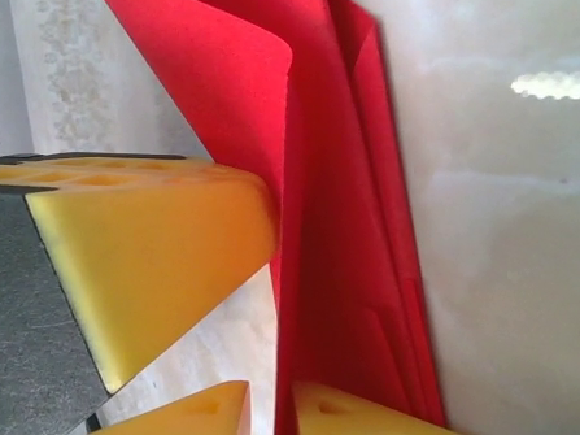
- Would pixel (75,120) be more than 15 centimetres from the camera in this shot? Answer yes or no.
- Yes
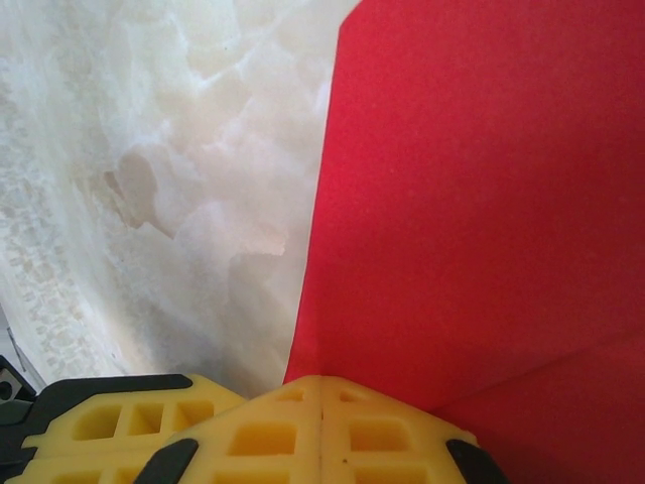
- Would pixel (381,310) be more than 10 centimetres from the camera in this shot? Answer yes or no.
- No
